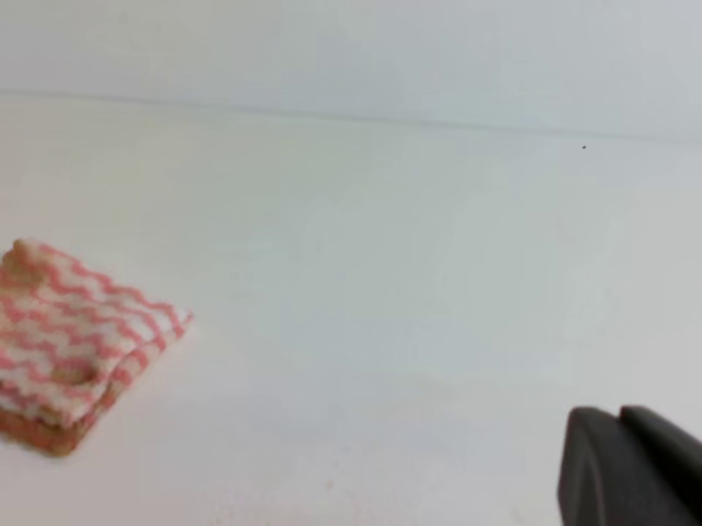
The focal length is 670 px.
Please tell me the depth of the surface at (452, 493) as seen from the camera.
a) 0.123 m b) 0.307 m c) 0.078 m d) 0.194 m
b)

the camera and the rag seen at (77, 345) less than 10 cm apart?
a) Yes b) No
b)

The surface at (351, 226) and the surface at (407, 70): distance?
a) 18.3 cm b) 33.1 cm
a)

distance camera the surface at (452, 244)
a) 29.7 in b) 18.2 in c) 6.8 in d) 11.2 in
b)

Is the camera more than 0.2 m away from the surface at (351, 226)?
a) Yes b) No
a)

